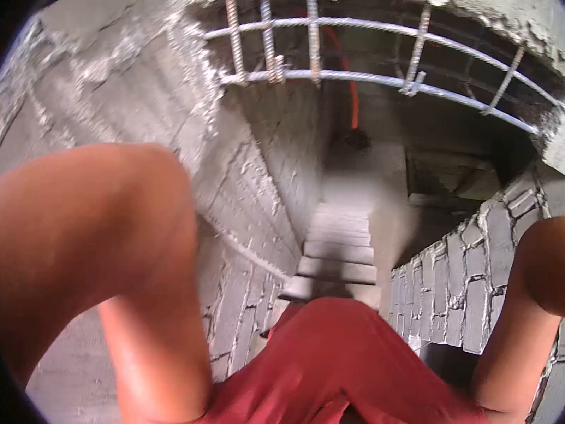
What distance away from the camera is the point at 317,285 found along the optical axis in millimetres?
1643

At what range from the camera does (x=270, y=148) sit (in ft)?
2.998

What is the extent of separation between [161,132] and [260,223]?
22.05 inches

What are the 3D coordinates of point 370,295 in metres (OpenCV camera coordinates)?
(0.682, 0.670, 1.524)

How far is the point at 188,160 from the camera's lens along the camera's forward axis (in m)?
0.347

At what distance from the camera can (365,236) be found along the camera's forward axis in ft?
7.141

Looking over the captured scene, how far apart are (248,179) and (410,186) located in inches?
129.12

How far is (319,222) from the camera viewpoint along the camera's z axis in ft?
7.893

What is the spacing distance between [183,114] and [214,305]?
1.885ft

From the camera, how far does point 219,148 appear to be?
462 millimetres

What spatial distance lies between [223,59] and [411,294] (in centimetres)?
211.8

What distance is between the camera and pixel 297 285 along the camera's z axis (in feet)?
5.121

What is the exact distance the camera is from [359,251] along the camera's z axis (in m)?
1.886

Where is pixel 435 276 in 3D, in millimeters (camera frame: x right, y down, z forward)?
(1107, 487, 1237)

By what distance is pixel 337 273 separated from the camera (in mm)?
1683

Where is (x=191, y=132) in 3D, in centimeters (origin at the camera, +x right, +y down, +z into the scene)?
(-16.0, -13.5, 33.2)
